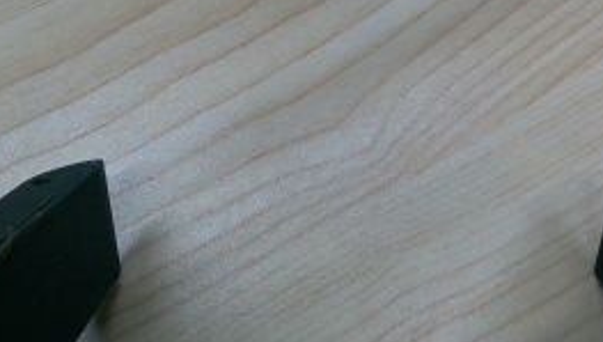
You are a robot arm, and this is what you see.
[INFO] the spot at (106, 327) distance to camera: 4.2 in
[INFO] the spot at (141, 301) range from camera: 4.6 in
[INFO] distance camera to the spot at (342, 157): 5.5 in
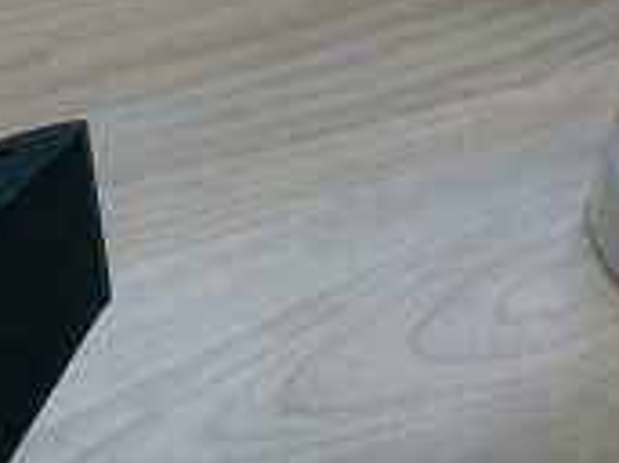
[INFO] the spot at (591, 135) distance to camera: 10.2 in
[INFO] the spot at (313, 428) range from camera: 8.2 in
[INFO] distance camera to the spot at (537, 320): 8.8 in
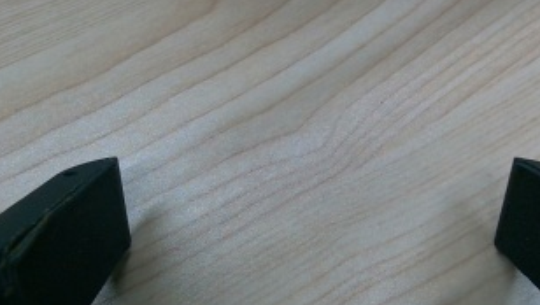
[INFO] the spot at (307, 191) distance to camera: 5.2 in
[INFO] the spot at (500, 193) range from camera: 5.2 in
[INFO] distance camera to the spot at (198, 99): 5.9 in
